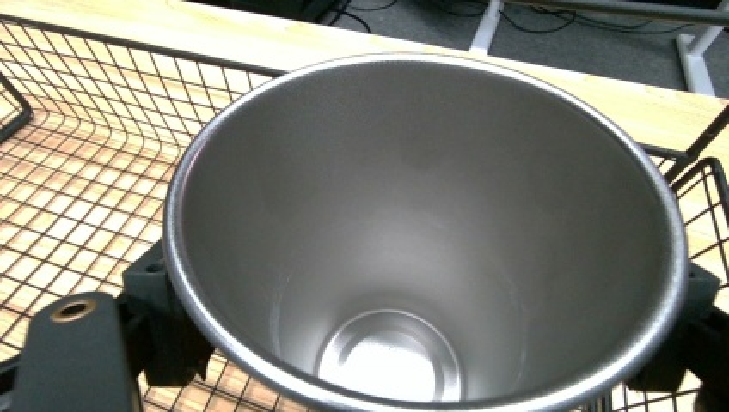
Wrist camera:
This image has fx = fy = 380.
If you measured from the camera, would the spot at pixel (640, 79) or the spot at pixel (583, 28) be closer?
spot at pixel (640, 79)
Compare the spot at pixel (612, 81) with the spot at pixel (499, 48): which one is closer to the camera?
spot at pixel (612, 81)
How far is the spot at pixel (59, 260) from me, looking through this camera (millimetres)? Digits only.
190
